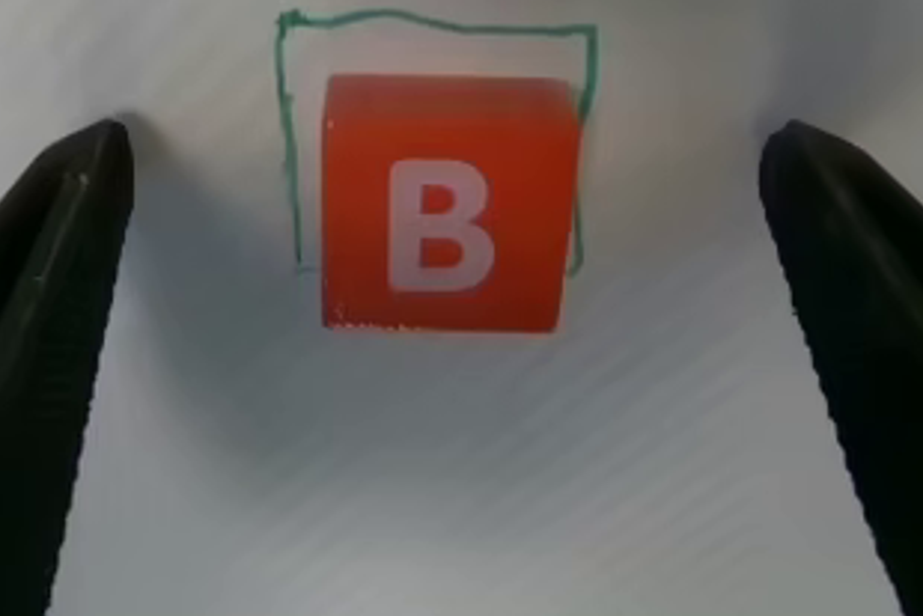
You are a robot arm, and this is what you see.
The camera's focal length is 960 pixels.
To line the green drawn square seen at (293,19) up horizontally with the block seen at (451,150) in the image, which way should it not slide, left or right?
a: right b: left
b
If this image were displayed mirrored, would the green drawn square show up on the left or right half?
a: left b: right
b
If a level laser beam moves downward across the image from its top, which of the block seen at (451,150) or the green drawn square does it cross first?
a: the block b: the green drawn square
b
